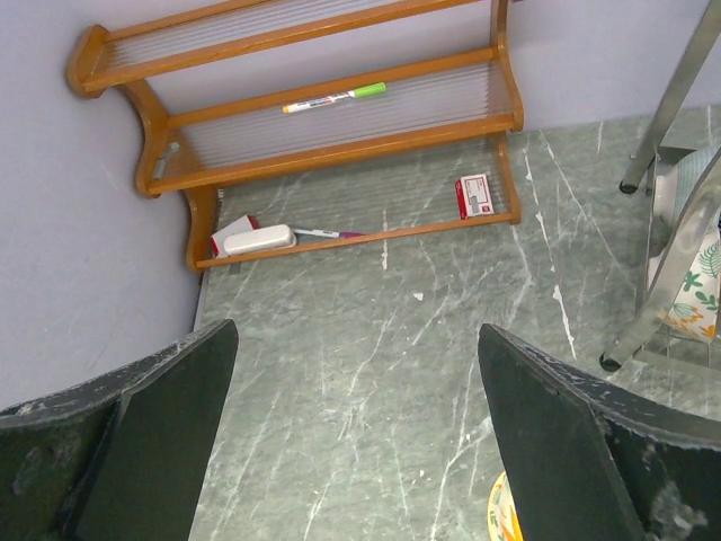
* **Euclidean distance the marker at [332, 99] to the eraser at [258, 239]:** 22.6 centimetres
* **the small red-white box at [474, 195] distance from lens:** 63.2 centimetres
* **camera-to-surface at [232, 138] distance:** 67.7 centimetres
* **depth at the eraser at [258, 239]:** 65.8 centimetres
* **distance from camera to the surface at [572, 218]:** 61.5 centimetres
